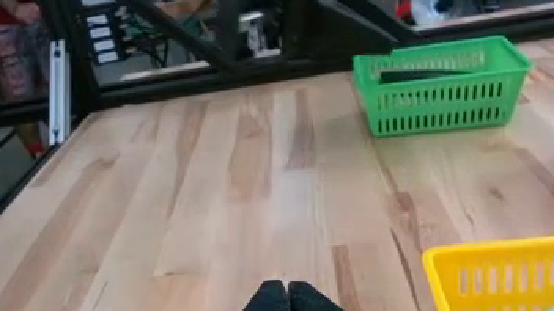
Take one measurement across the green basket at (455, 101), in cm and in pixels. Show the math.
Actual size ~ 13.7 cm
Edge pixels: (364, 98), (524, 76)
Size in the image = sqrt((524 - 364)**2 + (98 - 76)**2) = 162 px
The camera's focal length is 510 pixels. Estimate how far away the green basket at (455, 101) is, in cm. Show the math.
Depth = focal length * actual size / size in the image = 510 * 13.7 / 162 = 43.1 cm
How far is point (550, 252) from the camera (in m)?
0.241
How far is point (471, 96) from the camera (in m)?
0.458
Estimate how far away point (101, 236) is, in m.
0.437
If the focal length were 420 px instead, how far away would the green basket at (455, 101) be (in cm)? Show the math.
Depth = focal length * actual size / size in the image = 420 * 13.7 / 162 = 35.5 cm
